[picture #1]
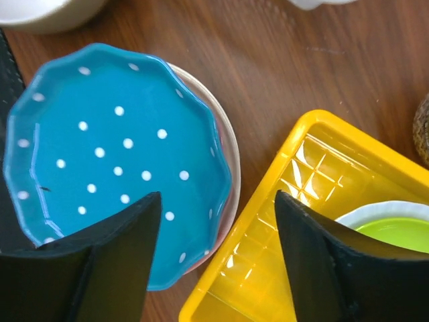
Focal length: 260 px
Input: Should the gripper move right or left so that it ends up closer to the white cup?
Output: left
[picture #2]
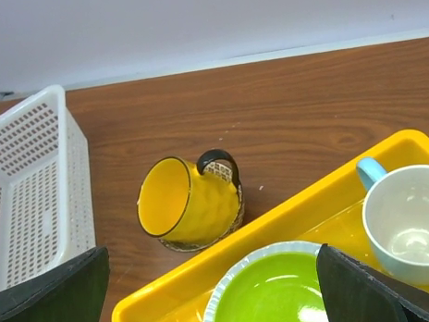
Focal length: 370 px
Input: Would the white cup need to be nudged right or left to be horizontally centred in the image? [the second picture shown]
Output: left
